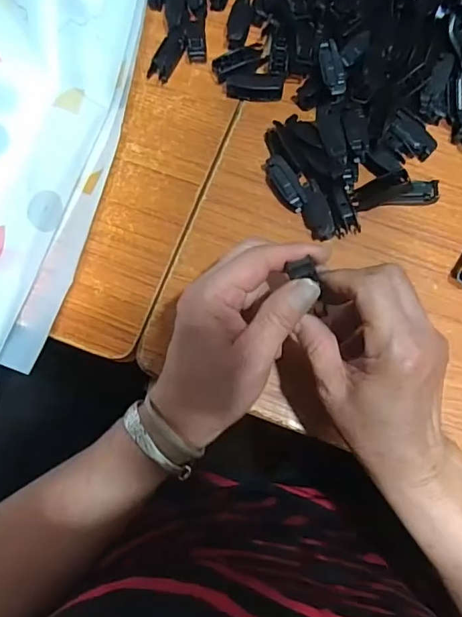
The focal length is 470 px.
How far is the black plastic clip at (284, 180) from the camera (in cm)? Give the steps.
Endpoints: (267, 159), (302, 208)
Actual size ≈ 5.0 cm
Apparent size = √((302 − 267)² + (208 − 159)²) = 60 px
Distance from the camera = focal length × actual size / apparent size = 470 × 5.0 / 60 = 39.2 cm
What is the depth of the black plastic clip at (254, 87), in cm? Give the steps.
Endpoints: (225, 87), (283, 87)
Actual size ≈ 5.1 cm
Apparent size = 283 − 225 = 58 px
Distance from the camera = focal length × actual size / apparent size = 470 × 5.1 / 58 = 41.3 cm
